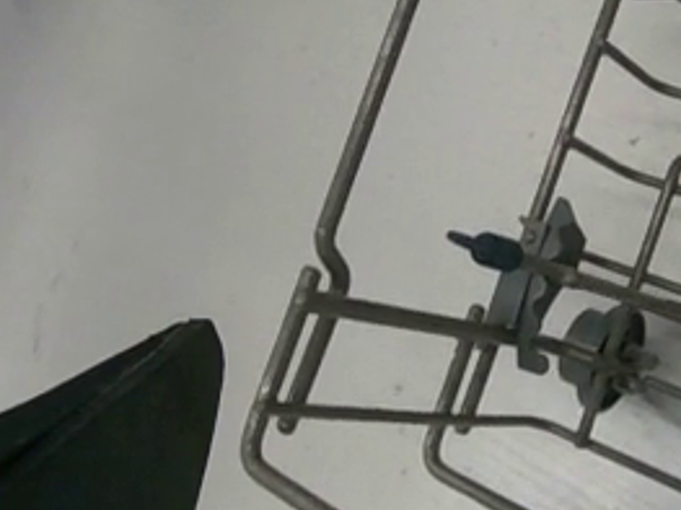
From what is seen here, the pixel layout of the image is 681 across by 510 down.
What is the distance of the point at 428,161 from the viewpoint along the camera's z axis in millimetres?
414

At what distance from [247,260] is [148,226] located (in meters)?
0.071

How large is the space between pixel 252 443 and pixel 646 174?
0.575ft

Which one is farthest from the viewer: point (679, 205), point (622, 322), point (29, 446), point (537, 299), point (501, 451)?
point (501, 451)

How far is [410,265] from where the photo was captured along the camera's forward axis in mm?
412

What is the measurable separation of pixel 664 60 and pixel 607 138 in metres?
0.035

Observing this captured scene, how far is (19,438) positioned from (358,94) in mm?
350

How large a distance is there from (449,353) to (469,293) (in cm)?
2.4

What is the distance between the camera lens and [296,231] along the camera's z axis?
455 millimetres

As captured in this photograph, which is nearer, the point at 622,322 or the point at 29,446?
the point at 29,446

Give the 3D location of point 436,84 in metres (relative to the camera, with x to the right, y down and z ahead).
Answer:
(0.040, -0.070, 0.417)

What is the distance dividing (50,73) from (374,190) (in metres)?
0.247

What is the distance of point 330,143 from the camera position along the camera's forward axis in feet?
1.474

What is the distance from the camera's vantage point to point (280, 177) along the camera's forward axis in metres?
0.466

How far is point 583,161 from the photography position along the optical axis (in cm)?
36.8

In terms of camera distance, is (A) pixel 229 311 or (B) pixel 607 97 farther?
(A) pixel 229 311

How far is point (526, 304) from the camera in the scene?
278 mm

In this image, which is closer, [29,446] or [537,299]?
[29,446]

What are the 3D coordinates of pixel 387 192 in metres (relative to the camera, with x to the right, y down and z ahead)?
(0.020, -0.026, 0.425)

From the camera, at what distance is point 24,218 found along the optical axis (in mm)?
584

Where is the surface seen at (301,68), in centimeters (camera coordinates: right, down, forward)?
(-1.7, -8.5, 46.8)

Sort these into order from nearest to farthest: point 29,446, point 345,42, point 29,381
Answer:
1. point 29,446
2. point 345,42
3. point 29,381

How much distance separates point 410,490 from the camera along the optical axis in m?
0.396
